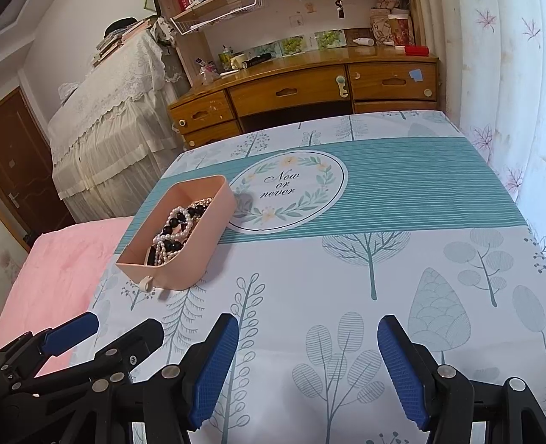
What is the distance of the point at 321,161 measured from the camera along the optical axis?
416mm

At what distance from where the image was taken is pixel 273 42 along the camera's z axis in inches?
49.57

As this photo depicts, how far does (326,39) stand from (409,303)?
1.473 meters

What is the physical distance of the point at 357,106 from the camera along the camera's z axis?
916mm

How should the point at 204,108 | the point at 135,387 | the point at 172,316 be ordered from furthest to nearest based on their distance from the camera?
the point at 204,108 > the point at 172,316 > the point at 135,387

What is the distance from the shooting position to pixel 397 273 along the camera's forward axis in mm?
229

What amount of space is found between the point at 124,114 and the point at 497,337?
1.594 m

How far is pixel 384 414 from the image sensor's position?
14.3 cm

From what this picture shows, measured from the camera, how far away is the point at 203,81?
122.9 cm

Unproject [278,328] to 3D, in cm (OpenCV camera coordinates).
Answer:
(0.3, 9.9, 23.0)

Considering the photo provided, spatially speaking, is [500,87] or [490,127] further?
[490,127]

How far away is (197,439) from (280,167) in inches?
15.99

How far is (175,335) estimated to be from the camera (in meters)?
0.260

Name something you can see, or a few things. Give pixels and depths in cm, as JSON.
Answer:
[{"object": "pink open box", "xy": [195, 261], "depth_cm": 30.2}]

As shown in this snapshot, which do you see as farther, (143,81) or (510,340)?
(143,81)

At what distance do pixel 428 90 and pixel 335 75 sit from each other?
13.97 inches

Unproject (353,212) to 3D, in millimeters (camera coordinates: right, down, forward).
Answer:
(99, -13, 310)

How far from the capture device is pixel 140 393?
0.066 m
